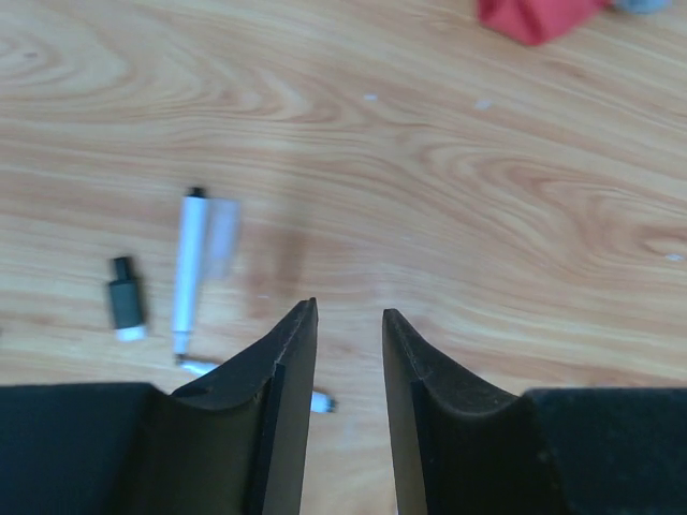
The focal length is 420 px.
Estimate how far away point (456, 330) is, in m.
0.24
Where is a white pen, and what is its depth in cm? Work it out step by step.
Position in the image: (194, 206)
Edges: (182, 362), (196, 186)
Apparent span = √((196 − 182)² + (362 − 186)²) = 177 px
Actual span ≈ 9.0 cm
Depth = focal length × actual span / apparent span = 420 × 9.0 / 177 = 21.4 cm
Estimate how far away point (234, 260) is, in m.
0.22
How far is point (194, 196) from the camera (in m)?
0.20
